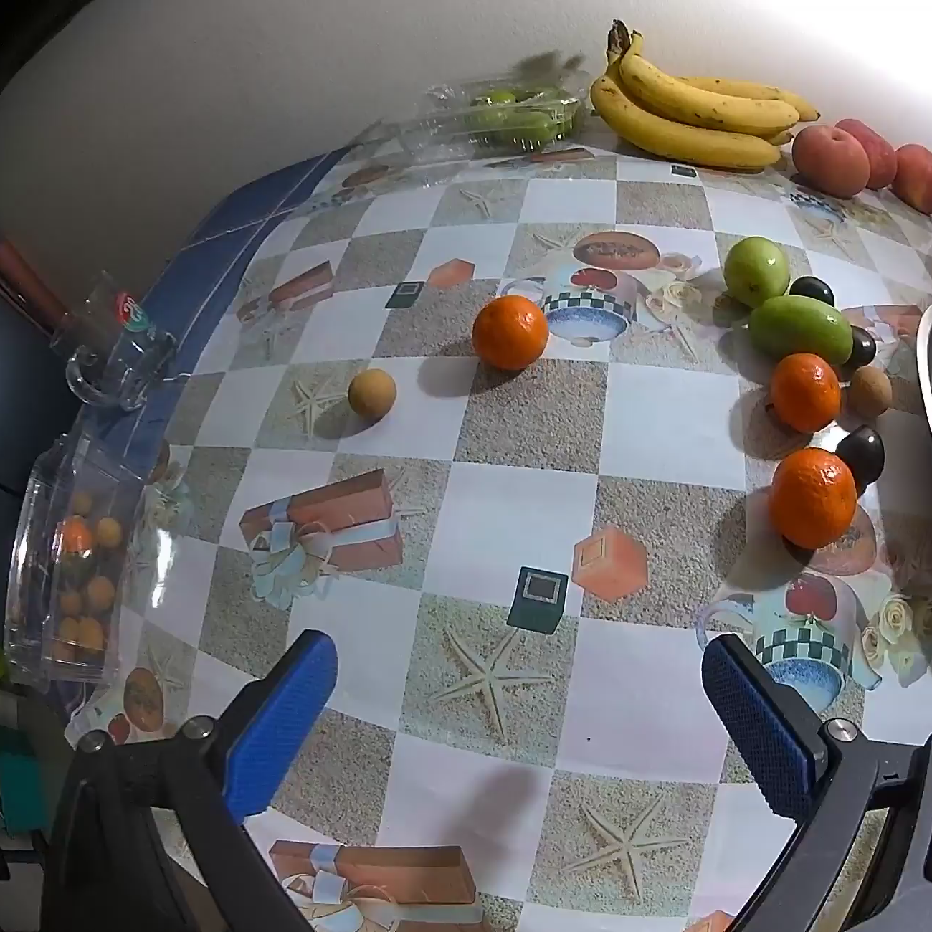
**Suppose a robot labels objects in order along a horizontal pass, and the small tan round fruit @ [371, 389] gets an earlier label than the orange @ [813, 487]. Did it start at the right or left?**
left

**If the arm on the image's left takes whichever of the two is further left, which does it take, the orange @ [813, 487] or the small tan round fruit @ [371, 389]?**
the small tan round fruit

